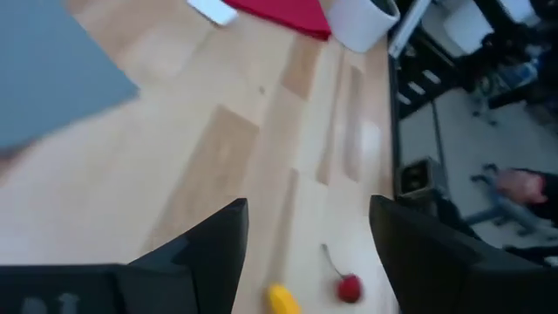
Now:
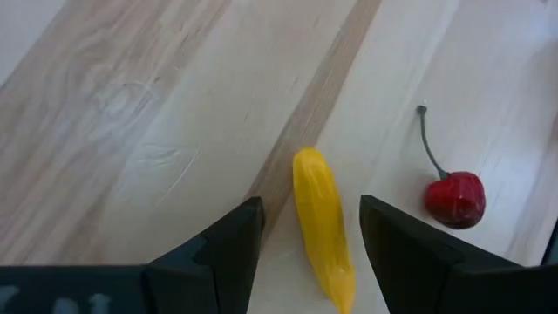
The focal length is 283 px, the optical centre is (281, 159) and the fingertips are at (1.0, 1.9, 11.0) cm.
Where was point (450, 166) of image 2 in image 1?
[343, 270]
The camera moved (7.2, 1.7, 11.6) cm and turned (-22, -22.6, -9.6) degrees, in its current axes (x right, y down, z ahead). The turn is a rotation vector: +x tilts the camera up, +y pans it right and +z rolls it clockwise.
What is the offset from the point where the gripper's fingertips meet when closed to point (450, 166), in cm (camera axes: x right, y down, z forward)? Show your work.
In image 1: (343, 270)
Lens distortion: small, but the shift is too small to rely on once the turn is undone
Depth ≈ 12.3 cm
Right of the camera = (x - centre x) * depth / focal length = (450 - 281) * 12.3 / 283 = 7.3 cm
Down from the camera = (y - centre y) * depth / focal length = (166 - 159) * 12.3 / 283 = 0.3 cm
From the fingertips = (right, down, depth) - fingertips = (7.3, 0.3, 12.3) - (1.0, 1.9, 11.0) = (6.3, -1.6, 1.3) cm
Would closing now pinch that exact spot? no
